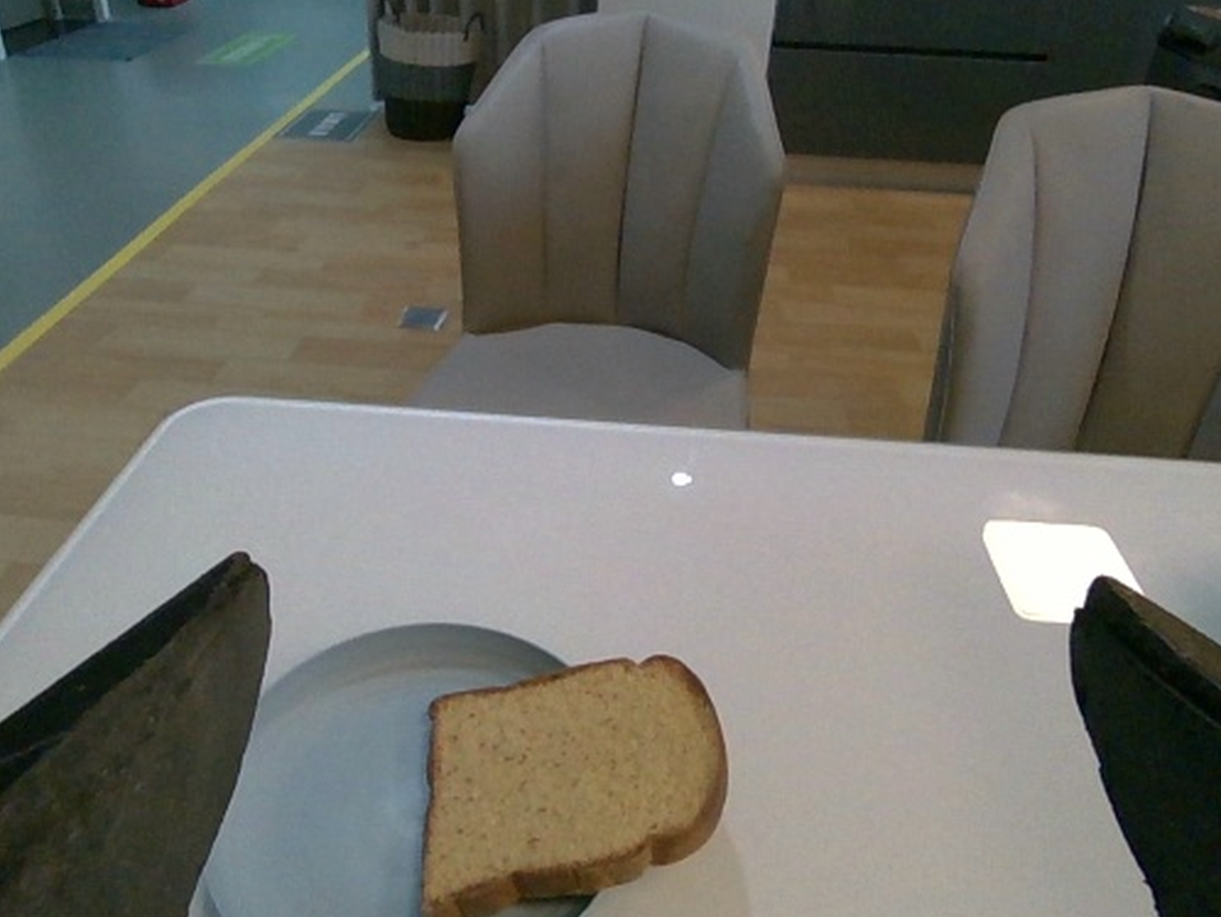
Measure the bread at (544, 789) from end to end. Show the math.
True span: about 14.4 cm
Edges: (427, 816), (724, 750)
Span in the image = sqrt((724 - 427)^2 + (816 - 750)^2) = 304 px
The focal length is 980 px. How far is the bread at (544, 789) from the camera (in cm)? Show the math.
Depth = focal length * true span / span in the image = 980 * 14.4 / 304 = 46.4 cm
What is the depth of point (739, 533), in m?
0.69
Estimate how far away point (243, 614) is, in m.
0.09
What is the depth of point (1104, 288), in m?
1.20
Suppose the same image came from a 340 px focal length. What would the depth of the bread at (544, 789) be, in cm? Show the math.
Depth = focal length * true span / span in the image = 340 * 14.4 / 304 = 16.1 cm
